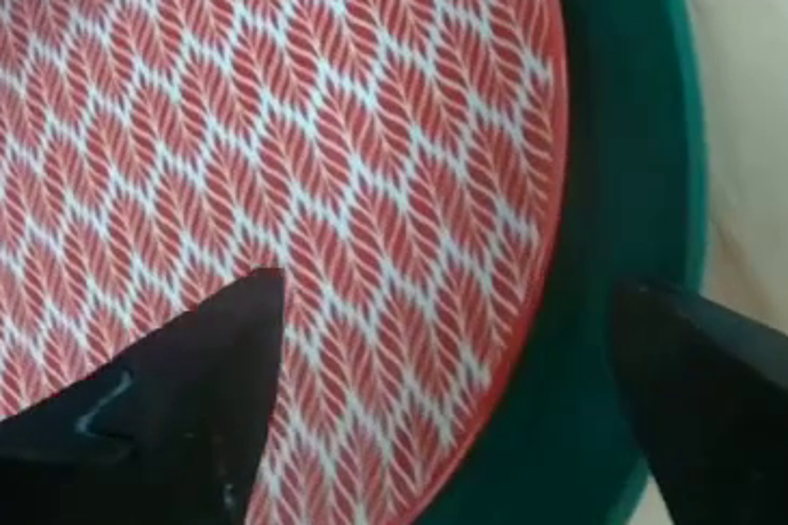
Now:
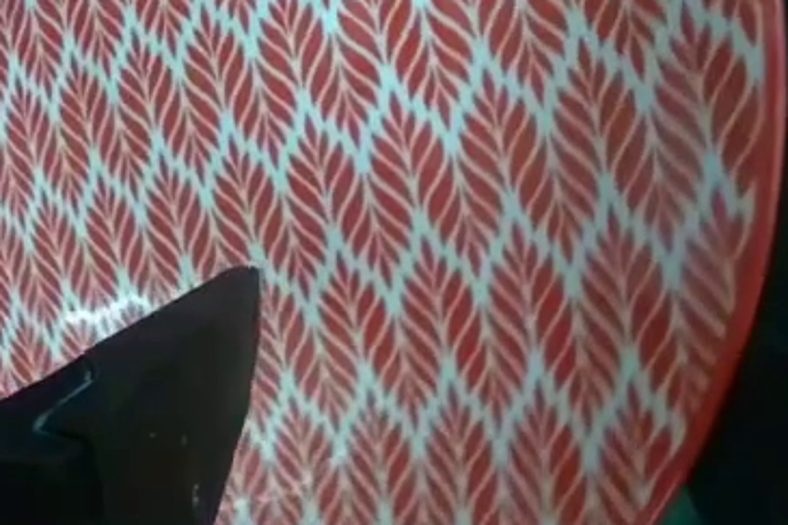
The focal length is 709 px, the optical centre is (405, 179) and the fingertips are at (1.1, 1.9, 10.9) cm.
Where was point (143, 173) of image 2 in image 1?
[151, 175]
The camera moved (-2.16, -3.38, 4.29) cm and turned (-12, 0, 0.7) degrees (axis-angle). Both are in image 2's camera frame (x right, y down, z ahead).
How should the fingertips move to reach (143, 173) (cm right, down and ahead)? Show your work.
Same point in image 1: (151, 175)
Lens distortion: small
Without the rotation = (151, 175) rotated by (12, 0, -0.7) degrees = (144, 27)
Parallax in y = 27 − 173 = -146 px
Pixels from centre = 27 − 179 = -152 px
Depth = (focal length × move down − pixels from centre × move ahead) / parallax = (709 × (-3.38) − (-152) × 4.29) / (-146) = (-2396.42 − (-652.08)) / (-146) = -1744.34 / (-146) = 11.9 cm
Right of the camera = (x − centre x) × depth / focal length = (143 − 405) × 11.9 / 709 = -4.4 cm
Down from the camera = (y − centre y) × depth / focal length = (173 − 179) × 11.9 / 709 = -0.1 cm
From the fingertips = (right, down, depth) − fingertips = (-4.4, -0.1, 11.9) − (1.1, 1.9, 10.9) = (-5.5, -2.0, 1.0) cm
Is that point where the fingertips would close? no
